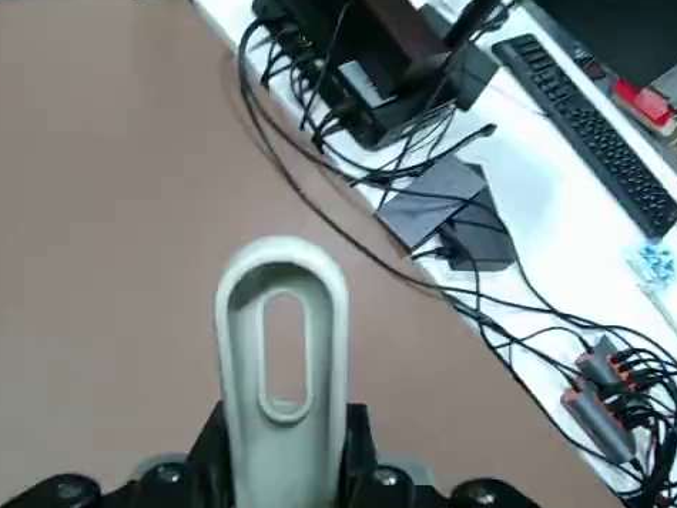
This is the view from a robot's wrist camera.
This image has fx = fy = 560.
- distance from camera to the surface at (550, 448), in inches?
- Approximately 24.6 inches
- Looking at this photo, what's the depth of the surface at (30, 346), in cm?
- Approximately 43.0 centimetres
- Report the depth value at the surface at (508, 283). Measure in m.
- Approximately 0.724 metres
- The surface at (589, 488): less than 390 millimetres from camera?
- No
